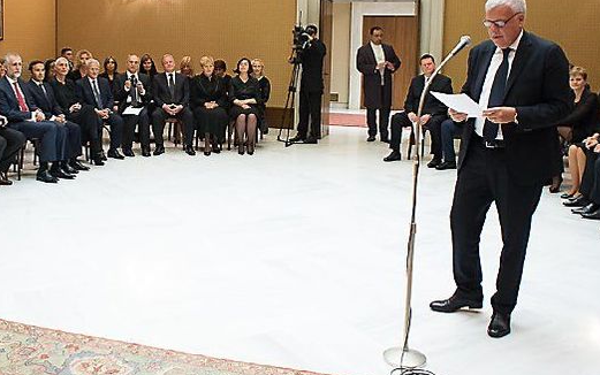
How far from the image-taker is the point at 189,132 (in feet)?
36.9

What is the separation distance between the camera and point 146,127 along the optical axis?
10.8 m

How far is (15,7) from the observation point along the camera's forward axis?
1272 centimetres

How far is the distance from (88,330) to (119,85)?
7297 millimetres

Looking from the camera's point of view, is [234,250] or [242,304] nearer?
[242,304]

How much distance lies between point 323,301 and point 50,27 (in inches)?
441

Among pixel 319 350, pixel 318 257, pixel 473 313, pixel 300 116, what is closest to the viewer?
pixel 319 350

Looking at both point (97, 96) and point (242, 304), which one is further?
point (97, 96)

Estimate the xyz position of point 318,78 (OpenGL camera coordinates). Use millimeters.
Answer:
(303, 1893, -12758)

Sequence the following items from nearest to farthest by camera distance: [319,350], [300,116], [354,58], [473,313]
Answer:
[319,350] → [473,313] → [300,116] → [354,58]

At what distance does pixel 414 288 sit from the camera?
5209 millimetres

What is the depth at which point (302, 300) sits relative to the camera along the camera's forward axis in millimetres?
4799

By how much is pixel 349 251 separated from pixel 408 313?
7.26 feet

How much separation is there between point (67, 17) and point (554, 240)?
1077 centimetres

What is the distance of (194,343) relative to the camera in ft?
13.1

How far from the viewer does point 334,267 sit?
18.3ft

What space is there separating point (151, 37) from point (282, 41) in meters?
2.62

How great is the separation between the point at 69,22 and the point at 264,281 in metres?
10.7

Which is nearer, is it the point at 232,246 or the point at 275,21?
the point at 232,246

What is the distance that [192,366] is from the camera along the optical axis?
3651 mm

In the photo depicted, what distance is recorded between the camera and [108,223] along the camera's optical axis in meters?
6.55

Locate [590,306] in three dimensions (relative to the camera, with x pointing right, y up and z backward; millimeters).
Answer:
(1831, -751, -5019)

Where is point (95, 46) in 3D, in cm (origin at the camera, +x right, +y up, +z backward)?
(-408, 281, -1411)
